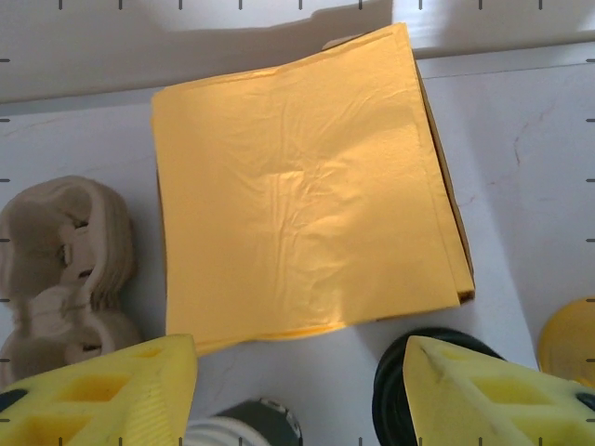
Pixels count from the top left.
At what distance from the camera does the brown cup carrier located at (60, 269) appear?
approx. 32.1 centimeters
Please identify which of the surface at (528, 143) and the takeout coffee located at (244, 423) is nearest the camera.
the takeout coffee located at (244, 423)
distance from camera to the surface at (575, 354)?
approx. 21.8 centimeters
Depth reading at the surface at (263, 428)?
approx. 21.4 centimeters
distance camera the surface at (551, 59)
approx. 30.6 centimeters
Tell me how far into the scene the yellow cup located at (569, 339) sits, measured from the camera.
approx. 23.2 centimeters
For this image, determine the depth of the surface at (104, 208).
approx. 28.2 centimeters
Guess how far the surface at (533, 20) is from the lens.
approx. 29.5 centimeters
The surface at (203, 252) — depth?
approx. 27.2 centimeters
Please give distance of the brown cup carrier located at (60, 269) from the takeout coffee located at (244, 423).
approx. 22.6 centimeters
